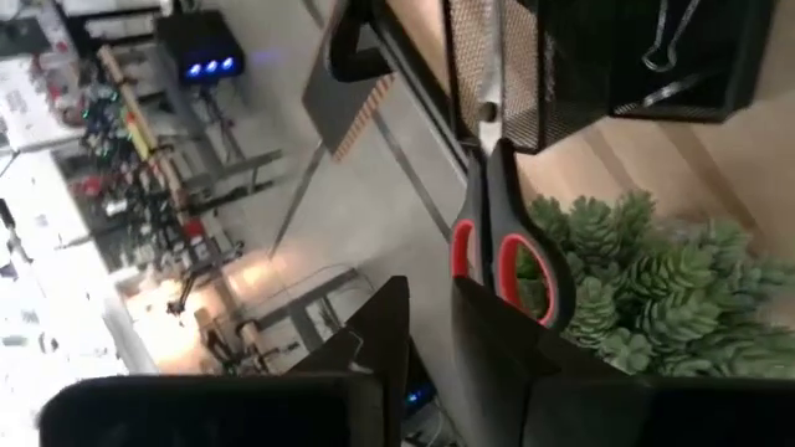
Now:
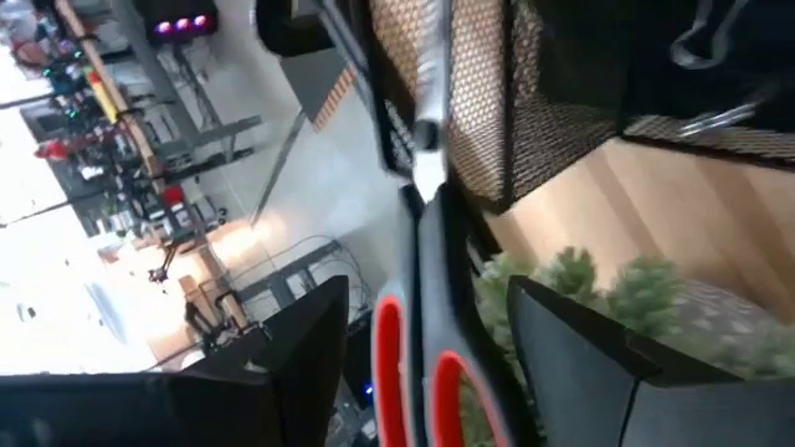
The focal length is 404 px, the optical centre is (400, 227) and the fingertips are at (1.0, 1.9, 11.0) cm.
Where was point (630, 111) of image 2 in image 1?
[615, 102]
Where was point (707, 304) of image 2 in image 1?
[678, 228]
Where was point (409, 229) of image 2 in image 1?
[477, 175]
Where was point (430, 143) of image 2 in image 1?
[491, 117]
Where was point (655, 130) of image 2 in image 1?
[633, 110]
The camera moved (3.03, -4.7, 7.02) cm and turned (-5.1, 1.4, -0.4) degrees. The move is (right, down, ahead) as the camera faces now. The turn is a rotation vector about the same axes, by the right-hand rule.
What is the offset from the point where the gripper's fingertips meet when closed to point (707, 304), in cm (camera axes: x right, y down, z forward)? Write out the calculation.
In image 1: (678, 228)
Lens distortion: small
With the camera's turn undone = (678, 228) rotated by (5.1, -1.4, 0.4) degrees = (665, 194)
Parallax in y = 194 - 304 = -110 px
Pixels from centre = 194 - 227 = -33 px
Depth = (focal length * move down - pixels from centre * move ahead) / parallax = (404 * (-4.7) - (-33) * 7.02) / (-110) = (-1898.8 - (-231.66)) / (-110) = -1667.14 / (-110) = 15.2 cm
Right of the camera: about 11.7 cm
Down from the camera: about 3.0 cm
From the fingertips = (right, down, depth) - fingertips = (11.7, 3.0, 15.2) - (1.0, 1.9, 11.0) = (10.7, 1.1, 4.2) cm
Between the fingers? no
